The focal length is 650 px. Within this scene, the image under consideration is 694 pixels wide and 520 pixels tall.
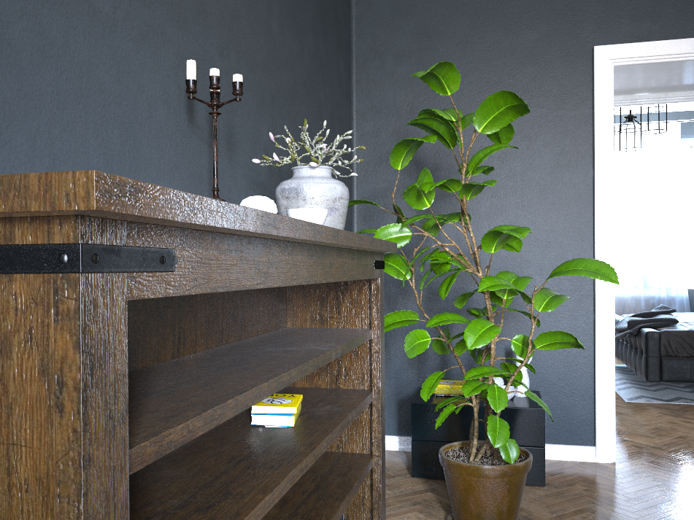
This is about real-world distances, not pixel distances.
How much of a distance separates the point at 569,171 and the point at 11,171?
3.09 metres

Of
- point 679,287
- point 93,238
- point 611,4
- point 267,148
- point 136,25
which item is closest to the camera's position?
point 93,238

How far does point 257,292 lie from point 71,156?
3.24 feet

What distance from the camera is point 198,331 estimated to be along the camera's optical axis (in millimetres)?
1776

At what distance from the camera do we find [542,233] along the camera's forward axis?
3646 millimetres

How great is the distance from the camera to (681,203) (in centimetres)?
806

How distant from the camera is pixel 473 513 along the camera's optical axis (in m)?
2.54

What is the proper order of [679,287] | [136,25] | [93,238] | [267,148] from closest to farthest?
[93,238]
[136,25]
[267,148]
[679,287]

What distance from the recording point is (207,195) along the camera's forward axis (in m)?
1.94

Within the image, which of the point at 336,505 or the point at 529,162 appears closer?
the point at 336,505

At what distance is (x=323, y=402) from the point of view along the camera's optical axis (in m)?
2.20

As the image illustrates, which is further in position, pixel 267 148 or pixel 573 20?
pixel 573 20

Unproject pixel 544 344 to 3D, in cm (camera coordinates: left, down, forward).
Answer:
(-77, 33, 254)

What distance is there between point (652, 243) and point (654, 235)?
0.09m

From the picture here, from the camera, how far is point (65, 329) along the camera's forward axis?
67cm

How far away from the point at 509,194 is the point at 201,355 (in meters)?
2.45

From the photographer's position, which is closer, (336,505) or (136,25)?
(136,25)

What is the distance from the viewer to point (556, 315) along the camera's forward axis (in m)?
3.62

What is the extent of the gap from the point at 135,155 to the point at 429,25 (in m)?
2.69

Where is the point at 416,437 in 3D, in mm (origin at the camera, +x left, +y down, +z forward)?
(-351, 902, 3263)

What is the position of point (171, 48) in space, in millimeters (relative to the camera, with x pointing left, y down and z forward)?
(471, -566, 1740)

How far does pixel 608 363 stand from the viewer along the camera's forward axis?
3522mm

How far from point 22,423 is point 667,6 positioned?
3.83m
